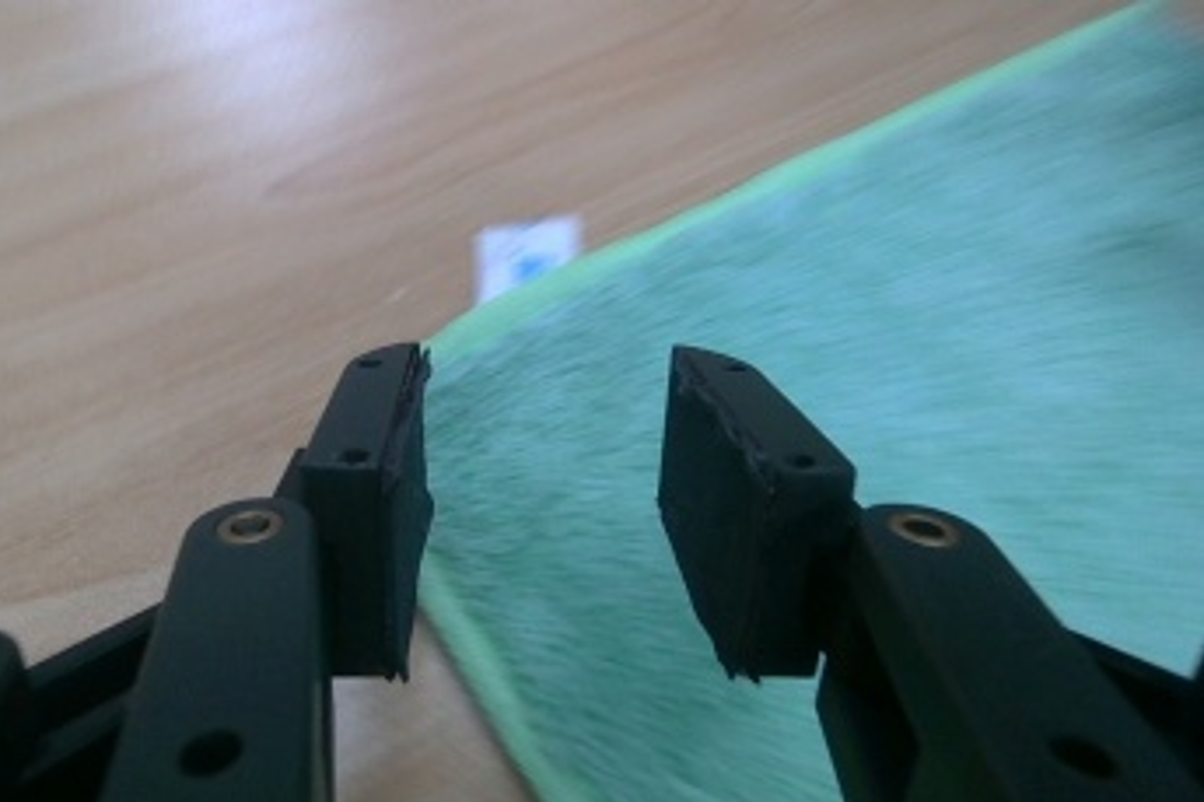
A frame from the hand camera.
[request] Depth of the green towel at column 967, row 274 from the viewer?
[reply] 0.163 m
[request] What's the real length of the small white tag at column 526, row 250, longest dimension?
[reply] 0.021 m
[request] Report the depth value at the small white tag at column 526, row 250.
[reply] 0.158 m
